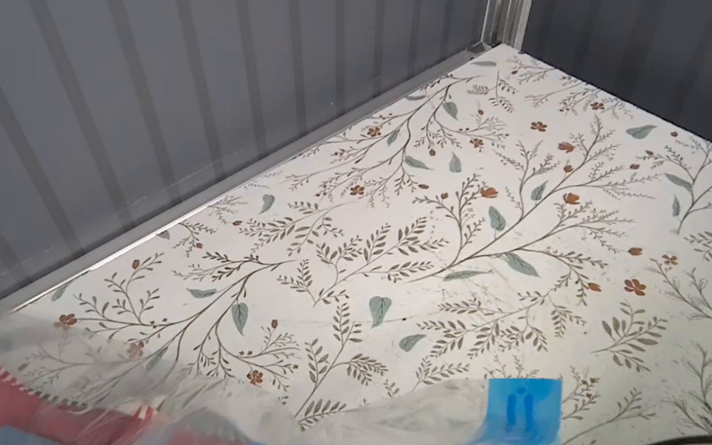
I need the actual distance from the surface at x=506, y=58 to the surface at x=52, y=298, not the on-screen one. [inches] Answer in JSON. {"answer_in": 22.5}
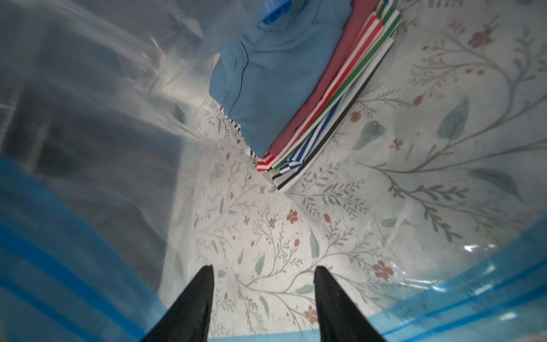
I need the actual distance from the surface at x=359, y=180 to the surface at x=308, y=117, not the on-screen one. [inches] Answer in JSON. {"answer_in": 3.2}
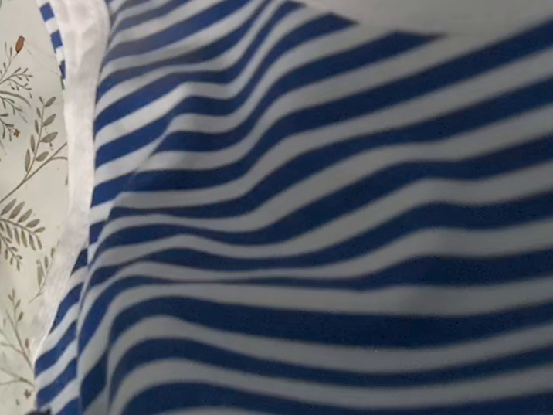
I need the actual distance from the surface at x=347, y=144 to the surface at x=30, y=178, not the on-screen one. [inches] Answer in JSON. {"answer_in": 6.7}
